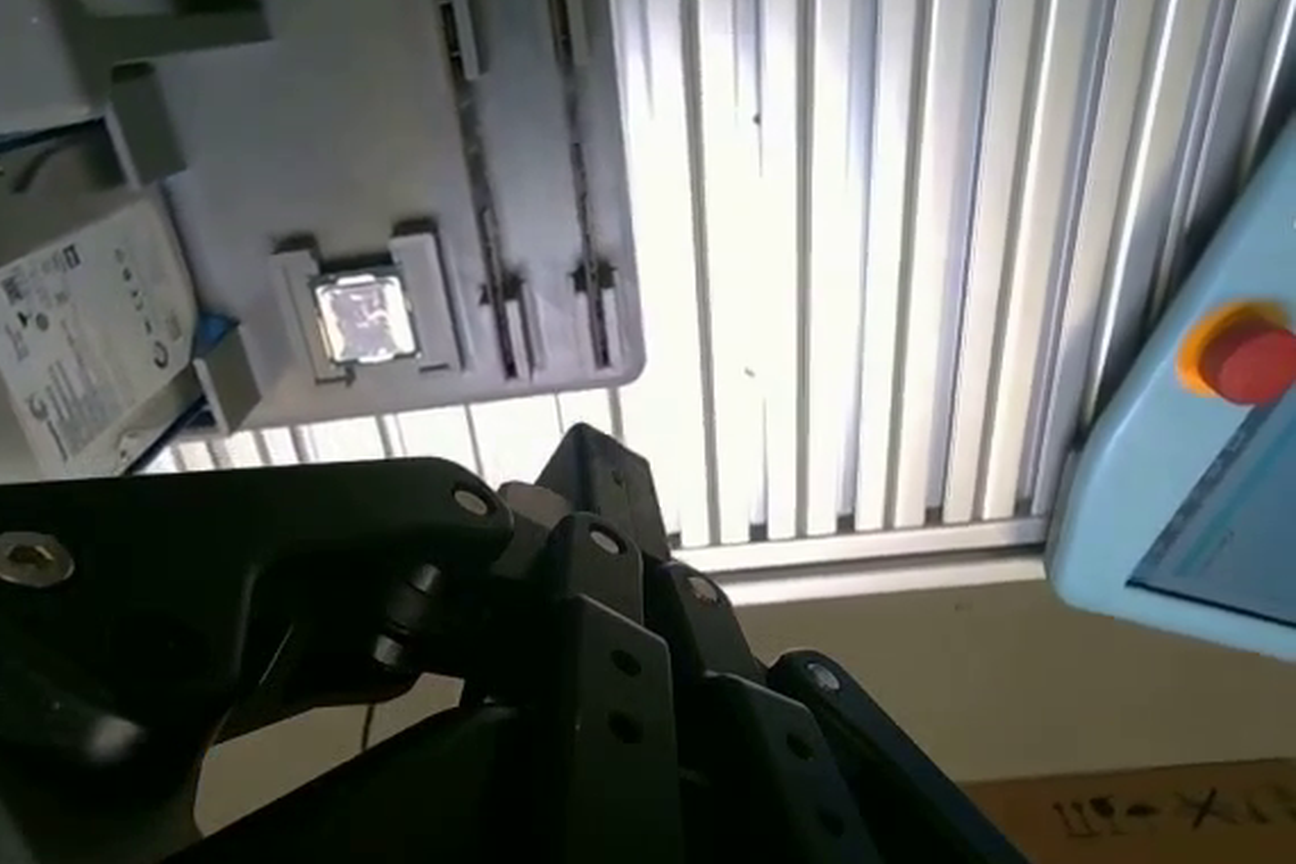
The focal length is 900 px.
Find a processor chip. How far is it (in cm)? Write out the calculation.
Position in the image: (364, 303)
Opposite edges: (357, 274), (375, 361)
Size in pixels = √((375 − 357)² + (361 − 274)²) = 89 px
Real size ≈ 3.4 cm
Distance = focal length × real size / size in pixels = 900 × 3.4 / 89 = 34.4 cm
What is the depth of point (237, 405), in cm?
35.3
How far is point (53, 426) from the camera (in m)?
0.263
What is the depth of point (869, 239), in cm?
34.5
